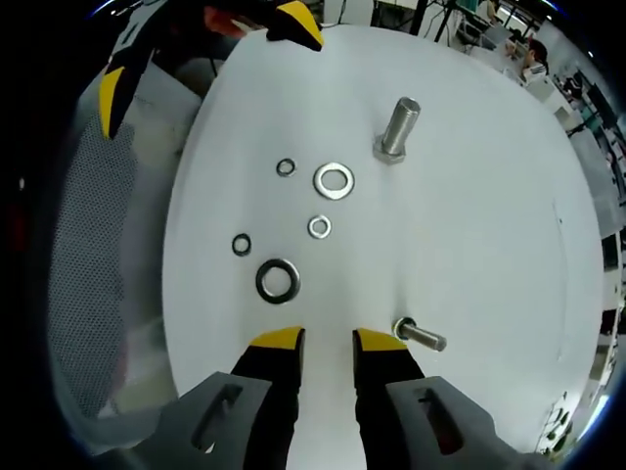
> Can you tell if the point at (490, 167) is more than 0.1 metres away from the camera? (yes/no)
Yes
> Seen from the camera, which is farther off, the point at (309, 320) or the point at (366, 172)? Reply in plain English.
The point at (366, 172) lies farther out.
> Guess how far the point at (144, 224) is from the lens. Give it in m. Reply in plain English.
Depth: 0.163 metres.
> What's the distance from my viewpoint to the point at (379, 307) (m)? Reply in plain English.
Its depth is about 0.153 metres.
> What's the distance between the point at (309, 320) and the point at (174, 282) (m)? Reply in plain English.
approx 0.130 metres
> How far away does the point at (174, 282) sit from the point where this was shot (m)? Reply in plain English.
About 0.157 metres.
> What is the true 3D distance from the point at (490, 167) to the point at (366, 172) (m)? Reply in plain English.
Around 0.176 metres.
